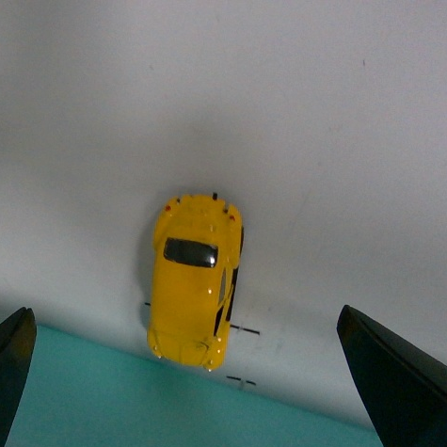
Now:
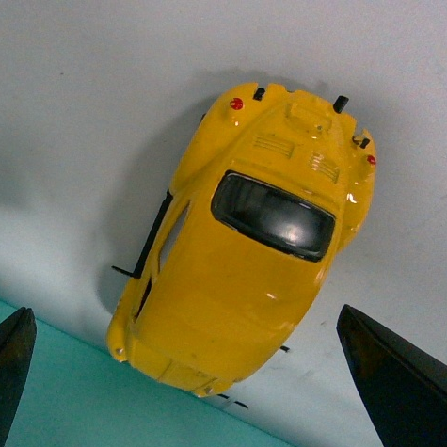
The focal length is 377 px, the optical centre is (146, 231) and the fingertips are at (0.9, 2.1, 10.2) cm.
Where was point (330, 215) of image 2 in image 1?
[214, 246]
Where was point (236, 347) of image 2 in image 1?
[195, 319]
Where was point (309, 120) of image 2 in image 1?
[198, 208]
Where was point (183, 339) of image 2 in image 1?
[170, 321]
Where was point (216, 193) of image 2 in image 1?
[165, 248]
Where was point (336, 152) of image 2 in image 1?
[212, 218]
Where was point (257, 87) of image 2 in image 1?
[176, 198]
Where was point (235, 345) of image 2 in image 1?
[194, 318]
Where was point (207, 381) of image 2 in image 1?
[204, 353]
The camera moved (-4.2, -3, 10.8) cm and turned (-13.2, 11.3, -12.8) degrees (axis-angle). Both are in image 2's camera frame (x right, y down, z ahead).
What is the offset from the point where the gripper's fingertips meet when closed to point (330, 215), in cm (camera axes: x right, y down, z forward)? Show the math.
Match in image 1: (214, 246)
Lens distortion: small
Without the rotation = (214, 246) rotated by (13.2, -11.3, 12.8) degrees = (144, 166)
Disparity in x = 144 − 330 = -186 px
Pixels from centre = 144 − 146 = -2 px
Depth = (focal length × move right − pixels from centre × move ahead) ÷ disparity = (377 × (-4.2) − (-2) × 10.8) ÷ (-186) = (-1583.4 − (-21.6)) ÷ (-186) = -1561.8 ÷ (-186) = 8.4 cm
Right of the camera = (x − centre x) × depth ÷ focal length = (330 − 146) × 8.4 ÷ 377 = 4.1 cm
Down from the camera = (y − centre y) × depth ÷ focal length = (215 − 231) × 8.4 ÷ 377 = -0.4 cm
Offset = (right, down, depth) − fingertips = (4.1, -0.4, 8.4) − (0.9, 2.1, 10.2) = (3.2, -2.5, -1.8) cm
Between the fingers? no
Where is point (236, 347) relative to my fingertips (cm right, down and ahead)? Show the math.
Match in image 1: (195, 319)
Lens distortion: small
Without the rotation = (195, 319) rotated by (13.2, -11.3, 12.8) degrees = (110, 231)
Disparity in x = 110 − 236 = -126 px
Pixels from centre = 110 − 146 = -36 px
Depth = (focal length × move right − pixels from centre × move ahead) ÷ disparity = (377 × (-4.2) − (-36) × 10.8) ÷ (-126) = (-1583.4 − (-388.8)) ÷ (-126) = -1194.6 ÷ (-126) = 9.5 cm
Right of the camera = (x − centre x) × depth ÷ focal length = (236 − 146) × 9.5 ÷ 377 = 2.3 cm
Down from the camera = (y − centre y) × depth ÷ focal length = (347 − 231) × 9.5 ÷ 377 = 2.9 cm
Offset = (right, down, depth) − fingertips = (2.3, 2.9, 9.5) − (0.9, 2.1, 10.2) = (1.4, 0.8, -0.7) cm
Between the fingers? yes
